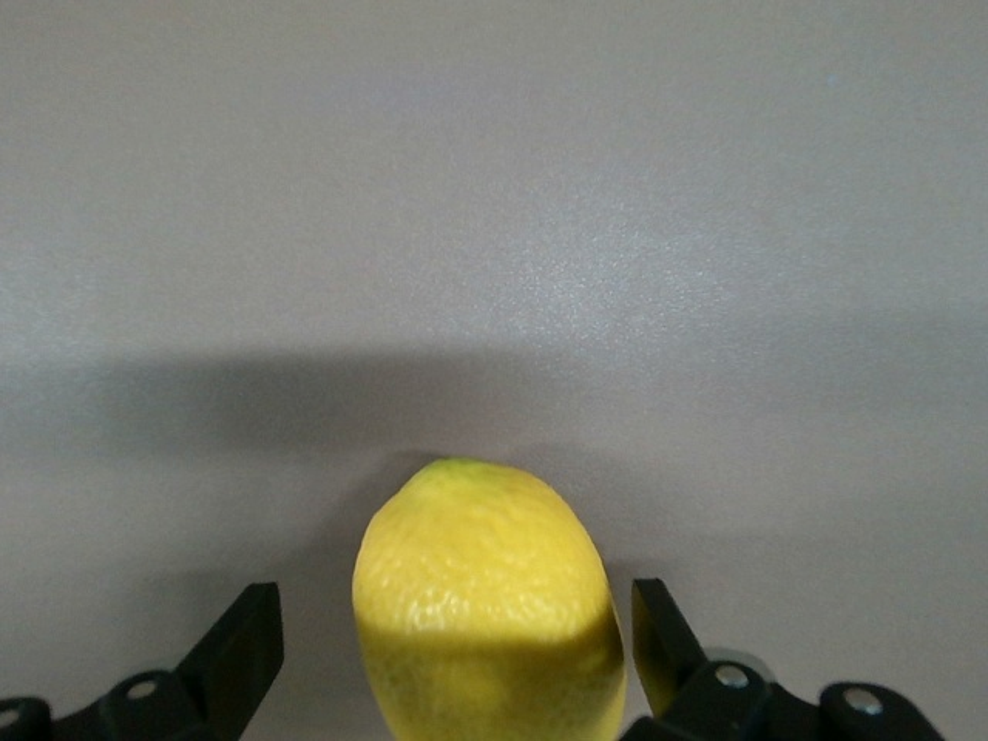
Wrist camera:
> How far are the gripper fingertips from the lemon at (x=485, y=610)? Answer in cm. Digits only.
4.0
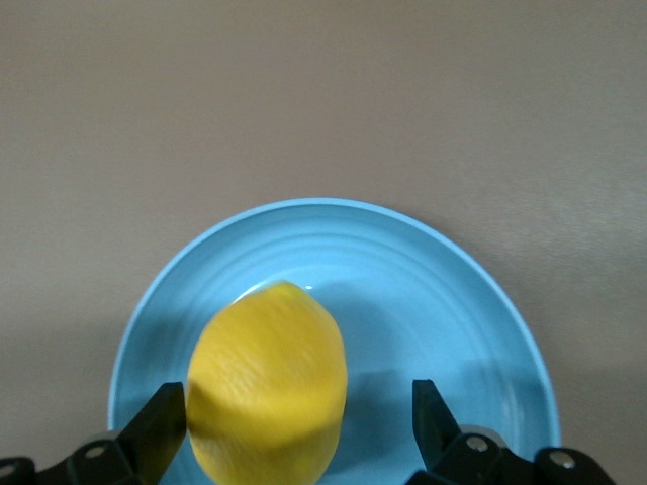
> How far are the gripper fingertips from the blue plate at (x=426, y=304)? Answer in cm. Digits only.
6.5
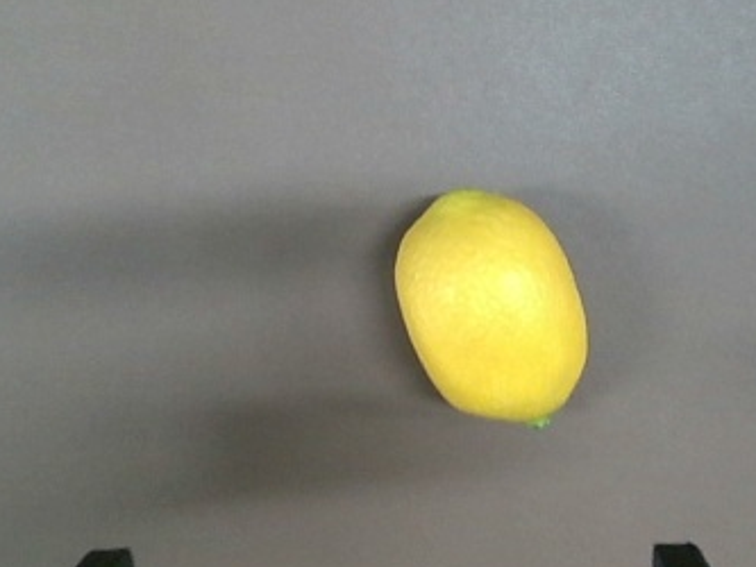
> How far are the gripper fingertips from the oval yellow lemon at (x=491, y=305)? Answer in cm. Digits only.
12.8
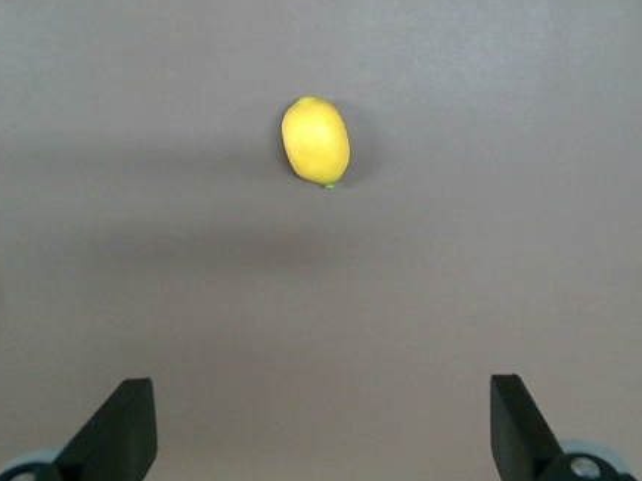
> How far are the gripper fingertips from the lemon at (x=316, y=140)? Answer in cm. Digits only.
38.3
